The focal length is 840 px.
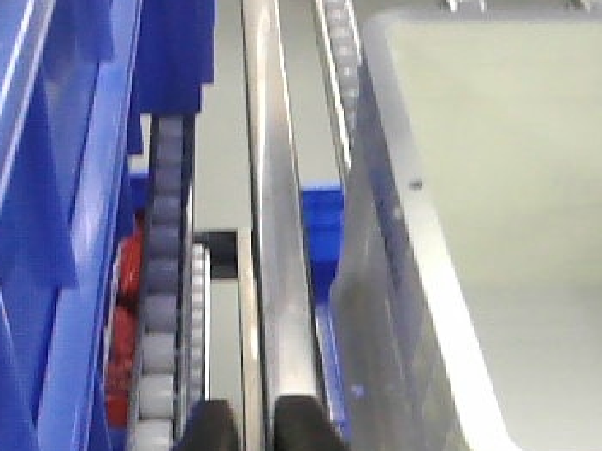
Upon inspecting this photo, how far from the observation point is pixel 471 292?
0.60 m

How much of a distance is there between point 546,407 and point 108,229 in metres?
0.30

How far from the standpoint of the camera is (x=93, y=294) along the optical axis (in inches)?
14.97

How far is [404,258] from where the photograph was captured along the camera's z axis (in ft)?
1.21

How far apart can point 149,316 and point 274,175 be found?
13.5 centimetres

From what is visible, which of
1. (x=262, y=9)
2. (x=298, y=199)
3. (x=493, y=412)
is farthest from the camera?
(x=262, y=9)

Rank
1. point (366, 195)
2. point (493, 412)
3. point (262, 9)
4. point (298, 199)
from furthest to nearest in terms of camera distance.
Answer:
1. point (262, 9)
2. point (298, 199)
3. point (366, 195)
4. point (493, 412)

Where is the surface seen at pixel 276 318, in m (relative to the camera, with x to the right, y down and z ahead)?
(-0.015, 0.056, 0.503)

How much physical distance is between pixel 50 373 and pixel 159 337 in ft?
0.78

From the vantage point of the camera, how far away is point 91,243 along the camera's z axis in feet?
1.32

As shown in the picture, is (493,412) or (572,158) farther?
(572,158)

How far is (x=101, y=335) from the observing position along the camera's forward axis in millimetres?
379

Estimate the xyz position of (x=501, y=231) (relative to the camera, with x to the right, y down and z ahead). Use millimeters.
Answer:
(135, 4, 576)

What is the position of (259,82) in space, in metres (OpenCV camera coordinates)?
(-0.034, -0.116, 0.689)

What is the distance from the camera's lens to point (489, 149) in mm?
531

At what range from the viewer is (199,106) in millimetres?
734

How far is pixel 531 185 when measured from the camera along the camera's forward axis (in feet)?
1.81

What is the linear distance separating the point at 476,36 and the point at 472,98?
0.127 feet

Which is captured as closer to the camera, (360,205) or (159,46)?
(360,205)

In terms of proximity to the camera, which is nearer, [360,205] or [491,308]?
[360,205]

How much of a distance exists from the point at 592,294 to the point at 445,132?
0.619ft

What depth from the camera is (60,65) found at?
400mm

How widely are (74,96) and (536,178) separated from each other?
0.29 m
